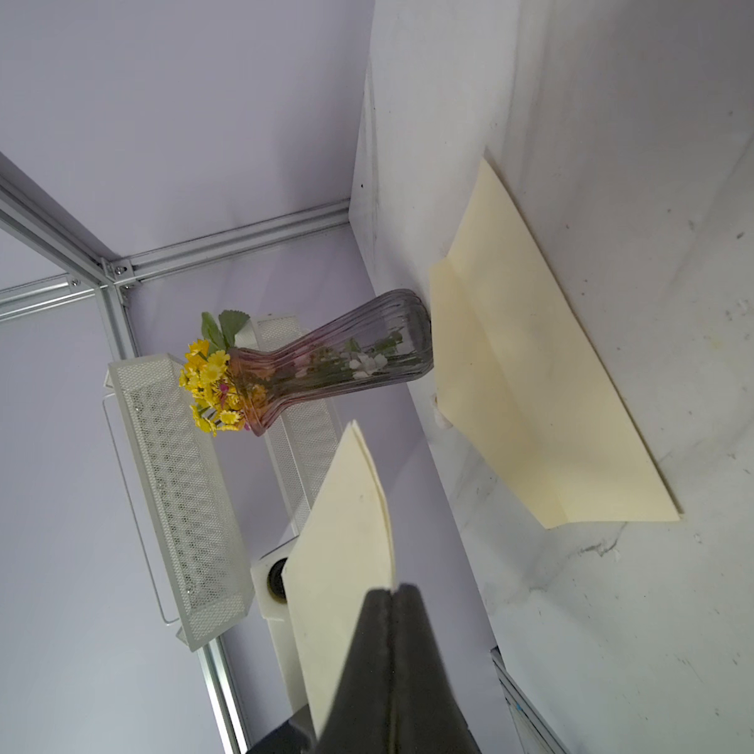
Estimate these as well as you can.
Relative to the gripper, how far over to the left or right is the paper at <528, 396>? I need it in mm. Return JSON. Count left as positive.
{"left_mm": -102}
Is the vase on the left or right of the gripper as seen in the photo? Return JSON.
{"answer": "left"}
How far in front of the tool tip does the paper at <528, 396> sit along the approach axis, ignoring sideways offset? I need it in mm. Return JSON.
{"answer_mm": 211}
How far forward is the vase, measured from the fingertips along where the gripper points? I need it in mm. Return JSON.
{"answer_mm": 363}
